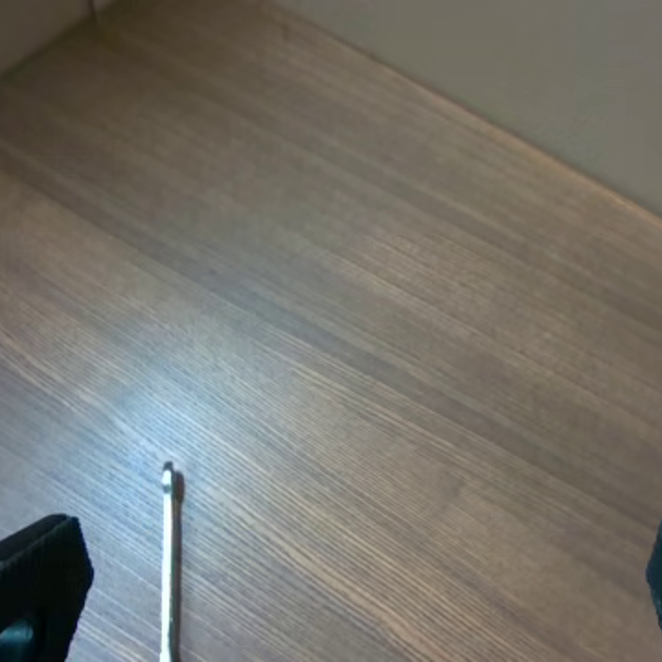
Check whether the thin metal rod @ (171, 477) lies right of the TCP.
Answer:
No.
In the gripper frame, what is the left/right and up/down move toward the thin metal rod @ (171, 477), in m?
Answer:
left: 0.120, then down: 0.158
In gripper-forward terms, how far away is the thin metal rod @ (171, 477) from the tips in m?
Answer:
0.206
